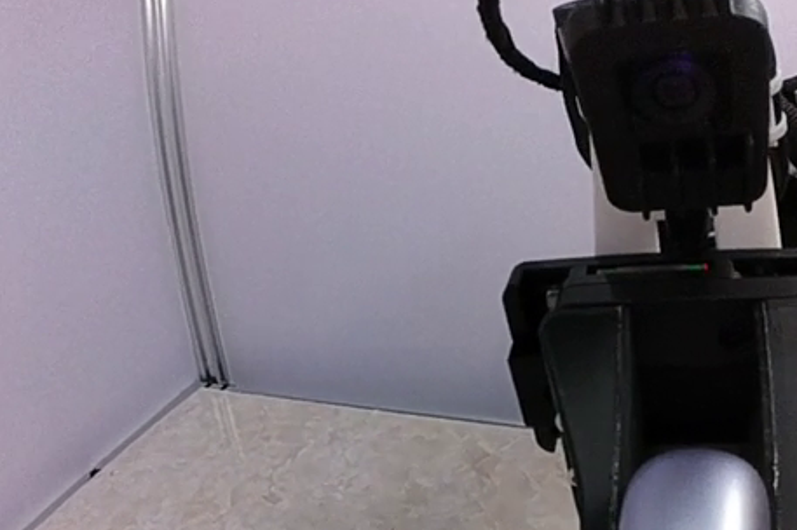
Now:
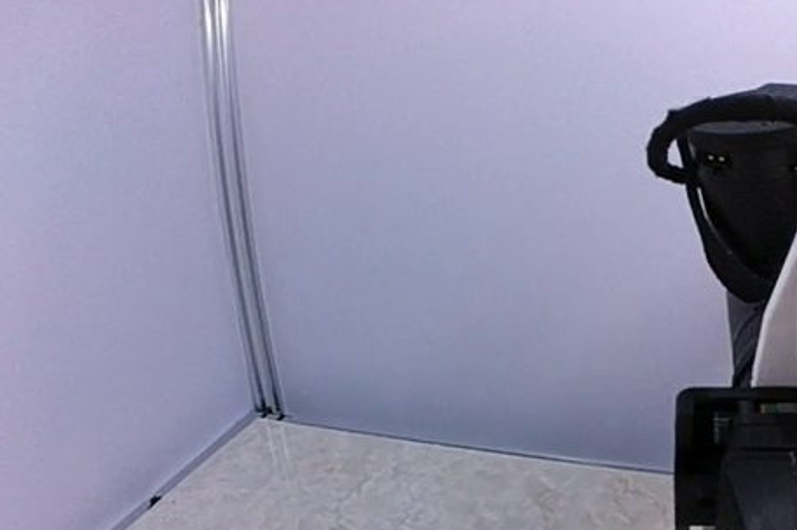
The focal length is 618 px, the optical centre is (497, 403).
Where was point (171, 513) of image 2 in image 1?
[109, 485]
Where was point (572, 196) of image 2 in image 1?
[510, 150]
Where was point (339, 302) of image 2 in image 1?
[278, 267]
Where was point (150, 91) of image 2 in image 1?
[86, 59]
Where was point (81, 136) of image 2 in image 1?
[14, 106]
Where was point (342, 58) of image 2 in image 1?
[278, 18]
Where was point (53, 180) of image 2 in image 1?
out of view
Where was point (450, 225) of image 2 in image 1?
[387, 184]
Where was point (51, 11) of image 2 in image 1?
out of view
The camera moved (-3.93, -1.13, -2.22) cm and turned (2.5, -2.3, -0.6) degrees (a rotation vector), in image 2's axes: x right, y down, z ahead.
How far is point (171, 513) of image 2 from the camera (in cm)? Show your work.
Match in image 1: (109, 485)
Lens distortion: too large to triangulate
Estimated depth ≈ 60.8 cm
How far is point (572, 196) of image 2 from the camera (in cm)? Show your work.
Match in image 1: (510, 150)
Lens distortion: too large to triangulate
Estimated depth ≈ 62.7 cm
